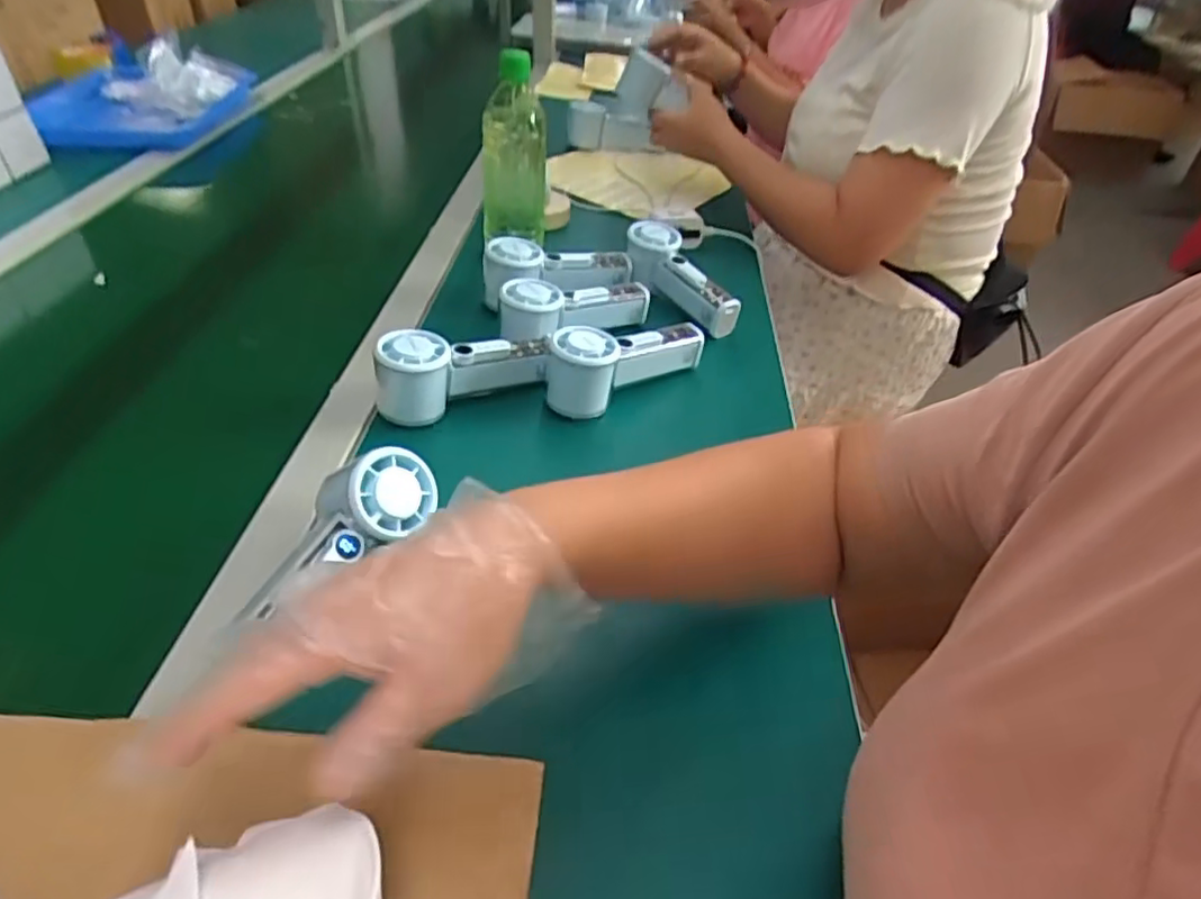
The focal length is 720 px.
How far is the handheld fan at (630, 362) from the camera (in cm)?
61.1
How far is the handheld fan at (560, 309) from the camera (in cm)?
66.3
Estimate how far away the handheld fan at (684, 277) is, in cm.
73.1
